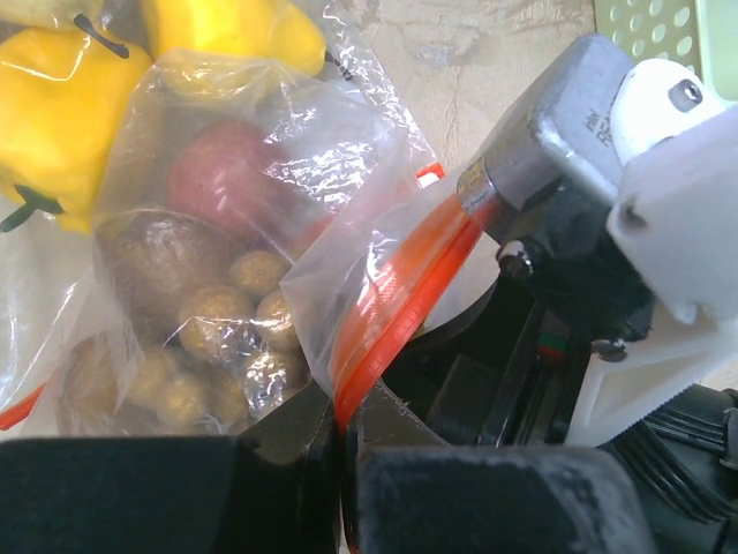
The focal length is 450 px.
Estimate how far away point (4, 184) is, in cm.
20.3
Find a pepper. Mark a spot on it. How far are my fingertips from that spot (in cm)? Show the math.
Where the fingertips would meet: at (349, 356), depth ≈ 14.8 cm
Pepper: at (65, 91), depth ≈ 17.9 cm
Ahead = object depth - fingertip depth = 17.9 - 14.8 = 3.1 cm
Right of the fingertips ≈ -11.7 cm
Down from the fingertips ≈ -10.1 cm
Total distance = √(ahead² + right² + down²) = √(3.1² + (-11.7)² + (-10.1)²) = 15.8 cm
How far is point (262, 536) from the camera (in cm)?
4.4
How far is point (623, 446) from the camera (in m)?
0.110
